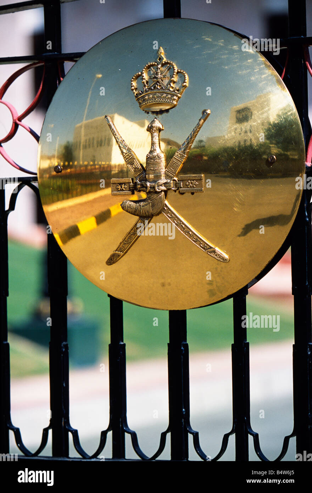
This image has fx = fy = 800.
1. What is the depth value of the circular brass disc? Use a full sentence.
Relative to the camera, the circular brass disc sits at a depth of 4.3 feet.
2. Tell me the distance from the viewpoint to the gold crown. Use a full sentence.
The gold crown has a depth from the camera of 4.3 feet.
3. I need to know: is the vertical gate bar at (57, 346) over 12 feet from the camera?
No.
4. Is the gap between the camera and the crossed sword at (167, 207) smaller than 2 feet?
No.
